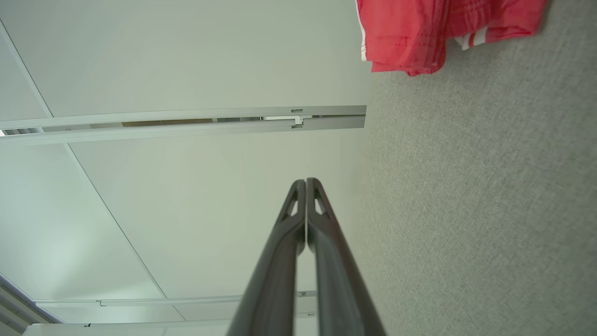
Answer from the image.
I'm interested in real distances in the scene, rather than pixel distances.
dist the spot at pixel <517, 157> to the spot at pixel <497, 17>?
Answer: 3.2 in
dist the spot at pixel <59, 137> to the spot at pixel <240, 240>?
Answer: 28.8 in
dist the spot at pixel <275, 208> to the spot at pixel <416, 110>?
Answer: 29.4 in
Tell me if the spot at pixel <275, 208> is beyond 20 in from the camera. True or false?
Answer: True
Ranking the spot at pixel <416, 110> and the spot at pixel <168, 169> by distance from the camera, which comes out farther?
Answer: The spot at pixel <168, 169>
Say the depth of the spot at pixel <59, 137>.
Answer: 27.8 in
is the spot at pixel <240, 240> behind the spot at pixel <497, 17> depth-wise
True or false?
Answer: True
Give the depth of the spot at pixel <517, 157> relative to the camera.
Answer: 5.2 in
